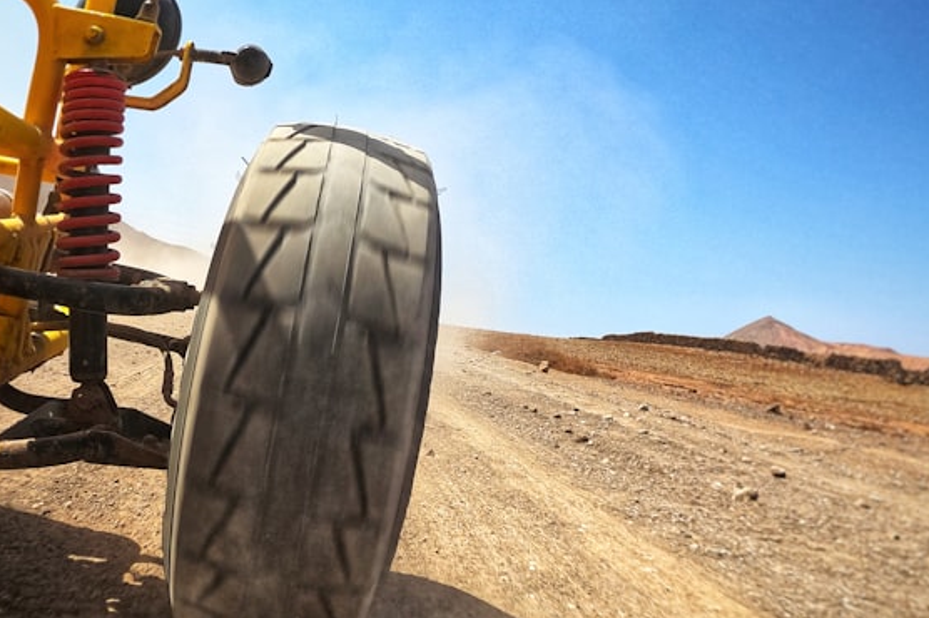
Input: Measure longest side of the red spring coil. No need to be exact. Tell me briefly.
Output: close to 211mm
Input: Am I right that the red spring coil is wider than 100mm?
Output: nope
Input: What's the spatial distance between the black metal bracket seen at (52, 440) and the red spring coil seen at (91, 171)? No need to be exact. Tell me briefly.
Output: approx 285mm
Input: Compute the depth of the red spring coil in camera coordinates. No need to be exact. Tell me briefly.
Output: Close to 787mm.
